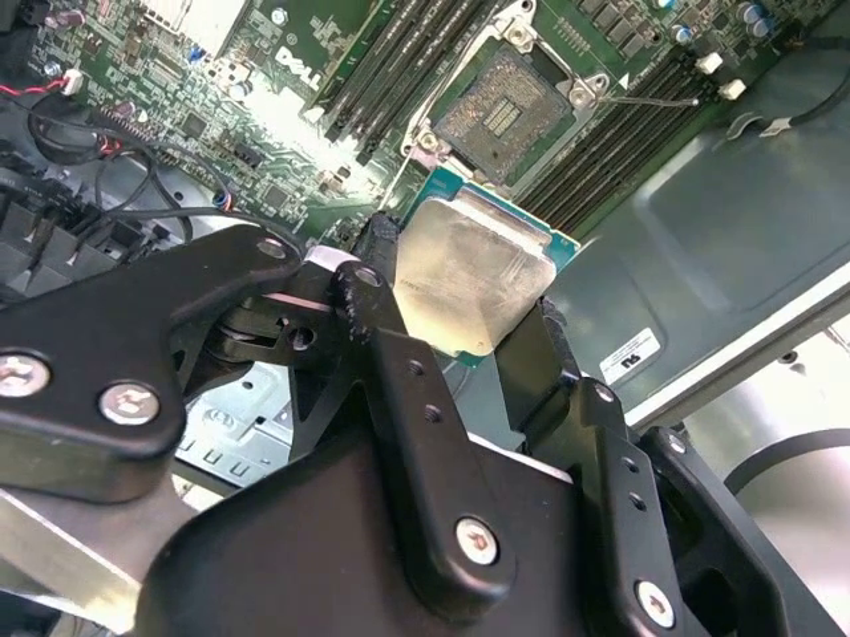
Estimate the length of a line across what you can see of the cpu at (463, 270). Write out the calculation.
Actual size ≈ 4.3 cm
Edge pixels: (399, 232), (530, 309)
Apparent size = √((530 − 399)² + (309 − 232)²) = 152 px
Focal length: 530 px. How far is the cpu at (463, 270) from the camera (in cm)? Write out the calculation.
Depth = focal length × actual size / apparent size = 530 × 4.3 / 152 = 15.0 cm
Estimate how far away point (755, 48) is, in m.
0.268
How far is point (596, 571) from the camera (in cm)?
7.1
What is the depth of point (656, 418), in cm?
21.3
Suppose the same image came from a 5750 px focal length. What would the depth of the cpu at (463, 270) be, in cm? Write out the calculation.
Depth = focal length × actual size / apparent size = 5750 × 4.3 / 152 = 162.7 cm
